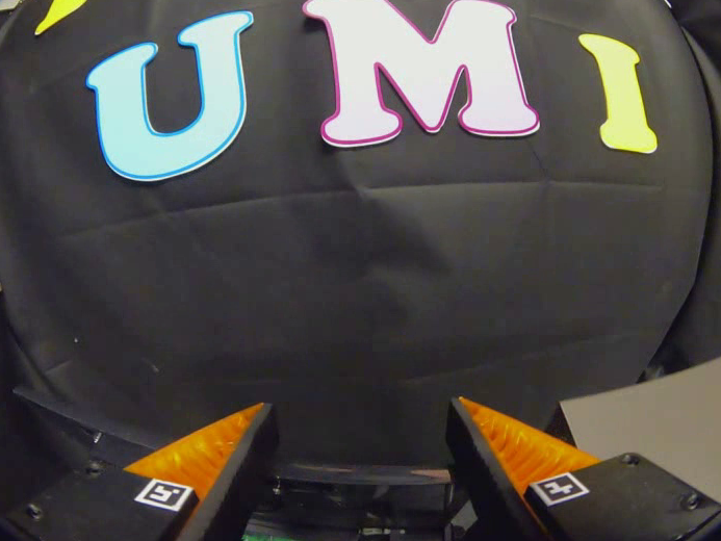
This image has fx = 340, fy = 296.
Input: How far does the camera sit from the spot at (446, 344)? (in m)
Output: roughly 0.609m
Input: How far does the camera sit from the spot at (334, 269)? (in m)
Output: roughly 0.558m
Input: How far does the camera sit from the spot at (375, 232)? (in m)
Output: roughly 0.534m
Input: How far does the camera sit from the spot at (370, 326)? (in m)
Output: roughly 0.596m
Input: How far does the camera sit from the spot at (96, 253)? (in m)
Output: roughly 0.529m
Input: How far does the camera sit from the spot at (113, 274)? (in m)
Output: roughly 0.547m
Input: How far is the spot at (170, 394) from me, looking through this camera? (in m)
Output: roughly 0.665m
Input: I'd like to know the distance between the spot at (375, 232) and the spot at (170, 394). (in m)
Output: roughly 0.637m
